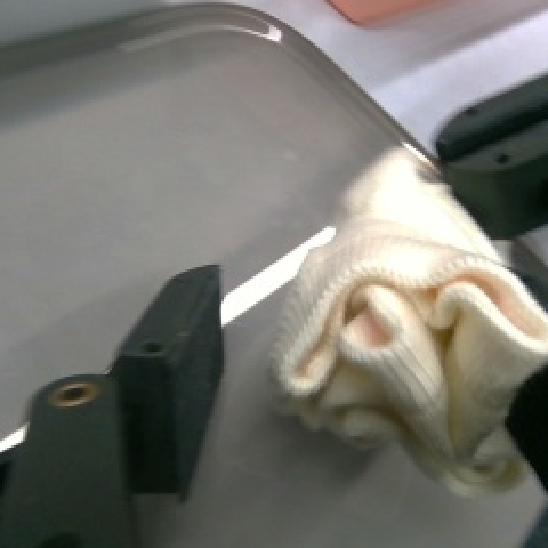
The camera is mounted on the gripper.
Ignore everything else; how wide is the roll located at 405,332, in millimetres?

39

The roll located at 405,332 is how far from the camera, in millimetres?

72

